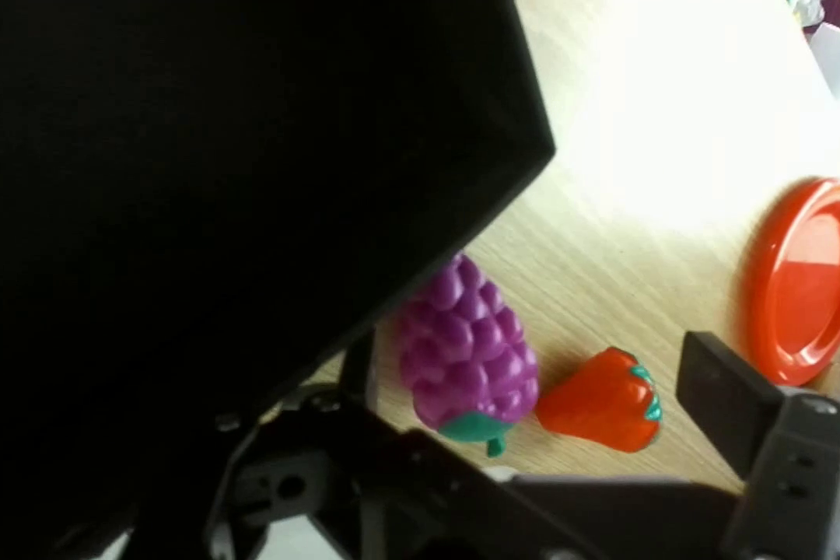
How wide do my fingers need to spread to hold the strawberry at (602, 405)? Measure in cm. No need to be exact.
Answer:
It measures about 4 centimetres.
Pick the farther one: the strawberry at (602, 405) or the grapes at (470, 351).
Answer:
Probably the strawberry.
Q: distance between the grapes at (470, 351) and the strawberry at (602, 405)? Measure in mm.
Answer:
Close to 85 millimetres.
